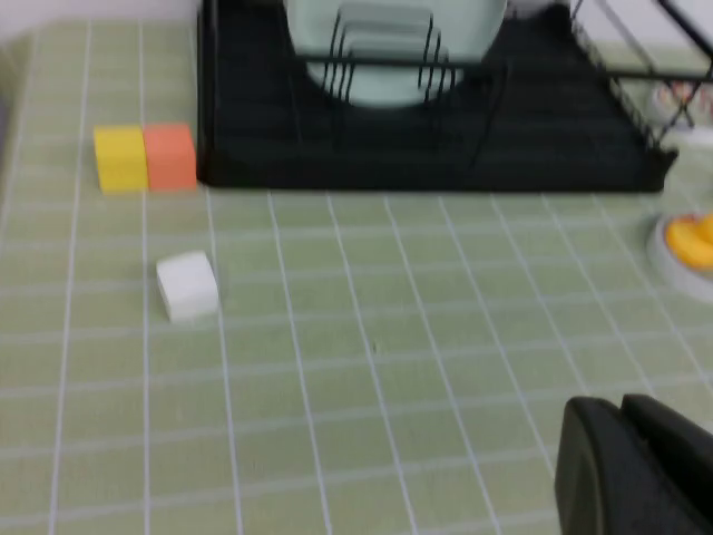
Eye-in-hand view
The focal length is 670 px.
From the look of it, the point at column 344, row 246 is 0.546 meters from the camera.
Comparing how far the point at column 72, row 297 and the rack at column 445, row 157 are from the camera, the farther is the rack at column 445, row 157.
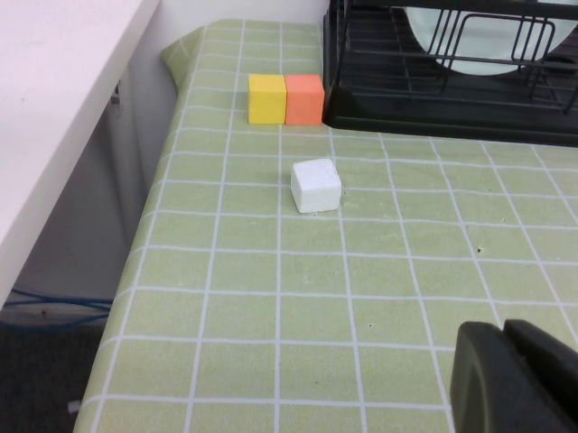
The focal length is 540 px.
From the look of it, the small white cube at column 316, row 185 is 0.436 meters from the camera.
Comparing how far the point at column 125, row 277 and the point at column 282, row 162 are from the camera, the farther is the point at column 282, row 162.
